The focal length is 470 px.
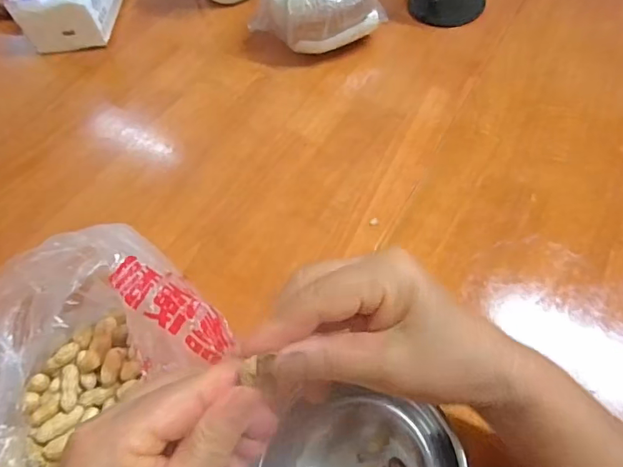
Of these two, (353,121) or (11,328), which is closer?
(11,328)

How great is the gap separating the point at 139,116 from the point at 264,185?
182 mm

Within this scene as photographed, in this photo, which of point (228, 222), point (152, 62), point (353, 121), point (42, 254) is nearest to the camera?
point (42, 254)

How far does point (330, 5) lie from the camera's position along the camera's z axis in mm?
490

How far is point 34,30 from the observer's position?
0.581m

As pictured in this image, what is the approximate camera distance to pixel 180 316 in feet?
1.034

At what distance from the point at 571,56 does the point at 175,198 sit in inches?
18.26

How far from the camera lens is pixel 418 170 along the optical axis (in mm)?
446

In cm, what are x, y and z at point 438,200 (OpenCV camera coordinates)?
(11.8, -3.2, 42.8)

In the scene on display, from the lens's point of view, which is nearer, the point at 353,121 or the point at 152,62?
the point at 353,121

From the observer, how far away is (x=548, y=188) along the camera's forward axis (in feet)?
1.373

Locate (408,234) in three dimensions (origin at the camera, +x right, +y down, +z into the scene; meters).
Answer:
(0.087, -0.001, 0.416)

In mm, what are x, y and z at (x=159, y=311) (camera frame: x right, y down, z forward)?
(-94, 47, 316)

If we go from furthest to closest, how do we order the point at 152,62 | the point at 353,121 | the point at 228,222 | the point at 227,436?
the point at 152,62
the point at 353,121
the point at 228,222
the point at 227,436

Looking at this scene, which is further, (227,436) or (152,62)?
(152,62)

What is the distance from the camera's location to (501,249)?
15.60 inches

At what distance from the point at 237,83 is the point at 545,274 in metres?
0.382

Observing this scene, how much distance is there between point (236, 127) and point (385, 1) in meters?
0.276

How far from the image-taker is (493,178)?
0.430 m

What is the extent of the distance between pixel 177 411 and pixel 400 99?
1.248 ft

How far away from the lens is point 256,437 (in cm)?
26.0

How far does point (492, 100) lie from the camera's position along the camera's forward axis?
48.2 cm

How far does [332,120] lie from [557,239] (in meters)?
0.247
